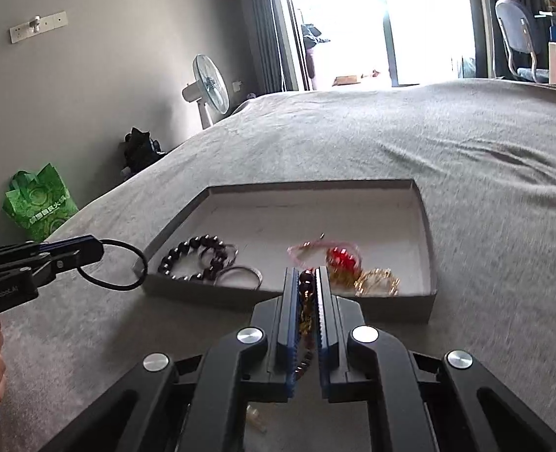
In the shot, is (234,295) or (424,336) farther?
(234,295)

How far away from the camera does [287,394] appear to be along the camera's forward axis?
0.233 ft

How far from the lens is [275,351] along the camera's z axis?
0.080m

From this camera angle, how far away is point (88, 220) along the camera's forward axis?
0.503 meters

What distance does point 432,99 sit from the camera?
0.744m

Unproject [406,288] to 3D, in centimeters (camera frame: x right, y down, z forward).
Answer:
(11.4, 5.8, 25.0)

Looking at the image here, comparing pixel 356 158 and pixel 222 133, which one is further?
pixel 222 133

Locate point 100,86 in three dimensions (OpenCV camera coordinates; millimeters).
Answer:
(-1012, -744, 1335)

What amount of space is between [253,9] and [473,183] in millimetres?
2564

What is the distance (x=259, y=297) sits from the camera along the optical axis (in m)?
0.247

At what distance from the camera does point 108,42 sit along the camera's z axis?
1.294 meters

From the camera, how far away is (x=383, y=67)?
2405 mm

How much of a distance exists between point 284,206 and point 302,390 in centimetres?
26.5

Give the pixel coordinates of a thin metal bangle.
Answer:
(239, 275)

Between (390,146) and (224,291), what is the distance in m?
0.422

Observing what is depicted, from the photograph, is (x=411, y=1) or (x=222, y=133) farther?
(x=411, y=1)

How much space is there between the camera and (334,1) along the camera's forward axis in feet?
7.385

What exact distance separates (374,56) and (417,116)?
7.424ft
